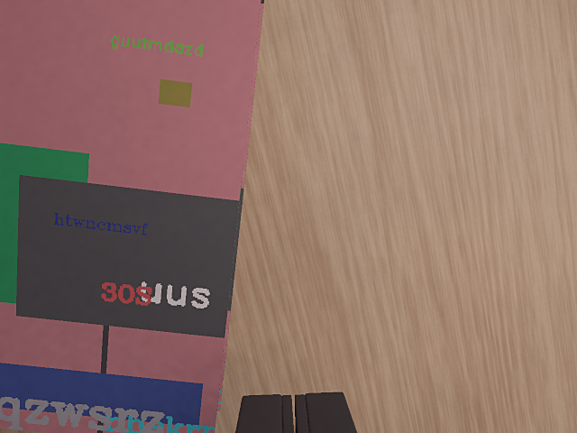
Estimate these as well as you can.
does the book near x=121, y=208 sit further than 70 millimetres away from the lens
A) No
B) Yes
B)

In this picture, how far from the camera is the point at x=161, y=290?
A) 148 millimetres
B) 550 millimetres
C) 285 millimetres
A)

Tell me how far into the scene the point at x=59, y=13 sits, measured from the camera.
A) 133 millimetres
B) 611 millimetres
C) 285 millimetres
A)

So how far away from us is the point at x=243, y=133 in this picture?
A) 140 millimetres
B) 80 millimetres
A)

I want to know how far the point at x=444, y=3 is from the camera.
A) 75 millimetres
B) 318 millimetres
C) 154 millimetres
C)

